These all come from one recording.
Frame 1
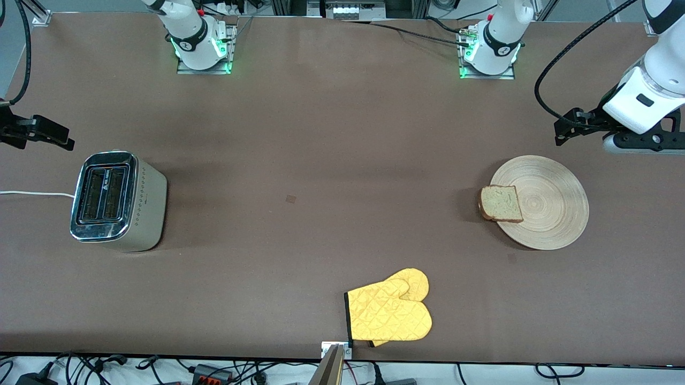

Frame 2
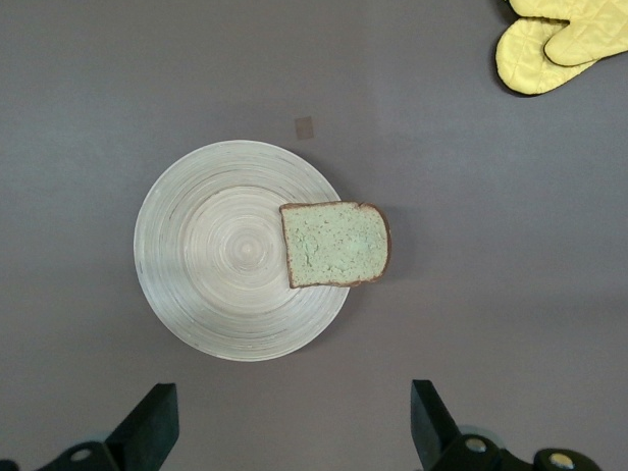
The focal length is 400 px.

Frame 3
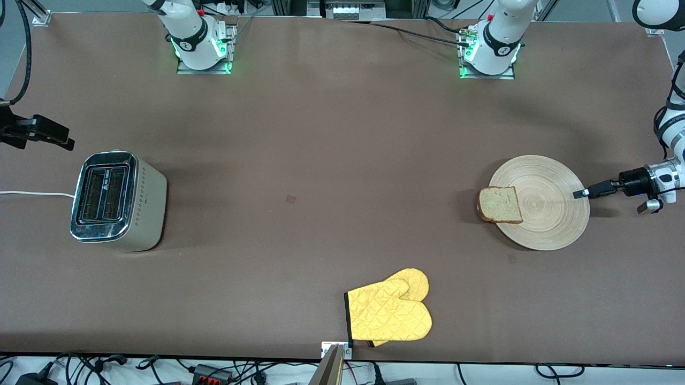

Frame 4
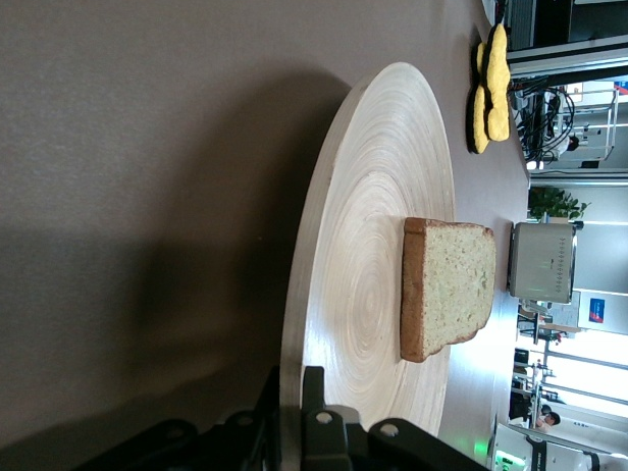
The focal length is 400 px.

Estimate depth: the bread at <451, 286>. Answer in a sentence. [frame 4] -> Relative to the camera, the bread at <451, 286> sits at a depth of 13.0 in.
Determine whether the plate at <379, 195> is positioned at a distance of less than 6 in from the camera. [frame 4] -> no
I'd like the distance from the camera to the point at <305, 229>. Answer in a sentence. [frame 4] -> The camera is separated from the point at <305, 229> by 5.7 in.
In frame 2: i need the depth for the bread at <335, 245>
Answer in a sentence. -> The bread at <335, 245> has a depth from the camera of 20.3 in.
